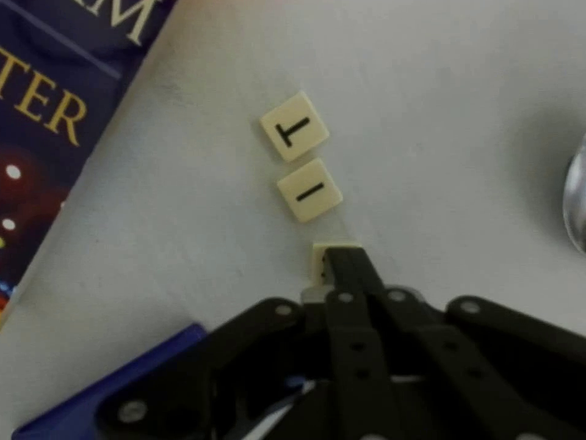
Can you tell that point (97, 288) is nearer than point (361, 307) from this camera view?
No

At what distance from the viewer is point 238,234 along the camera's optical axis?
0.170 meters

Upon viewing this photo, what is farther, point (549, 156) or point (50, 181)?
point (549, 156)

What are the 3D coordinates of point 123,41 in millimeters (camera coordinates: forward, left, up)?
(123, 47, 50)

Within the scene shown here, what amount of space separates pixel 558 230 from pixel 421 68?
8.3cm

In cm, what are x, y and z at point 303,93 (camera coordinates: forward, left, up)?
(15.5, -0.3, 4.4)

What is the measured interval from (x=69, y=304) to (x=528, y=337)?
15.9cm

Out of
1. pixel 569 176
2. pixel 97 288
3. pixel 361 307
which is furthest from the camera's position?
pixel 97 288

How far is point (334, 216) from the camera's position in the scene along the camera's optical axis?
17.1cm

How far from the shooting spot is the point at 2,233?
5.38 inches

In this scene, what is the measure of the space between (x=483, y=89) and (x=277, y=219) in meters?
0.086

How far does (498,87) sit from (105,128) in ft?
0.432

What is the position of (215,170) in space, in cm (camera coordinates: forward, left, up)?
(16.3, 2.9, 1.8)

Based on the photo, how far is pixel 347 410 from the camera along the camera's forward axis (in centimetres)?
7.6

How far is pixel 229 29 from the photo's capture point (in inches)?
5.88

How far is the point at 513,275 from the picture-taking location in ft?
0.598

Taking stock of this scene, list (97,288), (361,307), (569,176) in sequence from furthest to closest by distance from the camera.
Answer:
(97,288) > (569,176) > (361,307)

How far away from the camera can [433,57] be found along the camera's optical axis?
0.513 ft

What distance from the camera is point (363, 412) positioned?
77 millimetres

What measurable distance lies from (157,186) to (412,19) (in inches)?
4.14

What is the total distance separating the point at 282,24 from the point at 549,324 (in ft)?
0.390

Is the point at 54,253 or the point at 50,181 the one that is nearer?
the point at 50,181

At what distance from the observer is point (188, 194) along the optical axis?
165 millimetres
